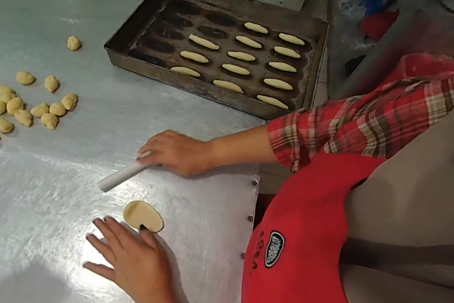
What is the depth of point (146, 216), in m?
0.472
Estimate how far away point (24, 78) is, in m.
0.588
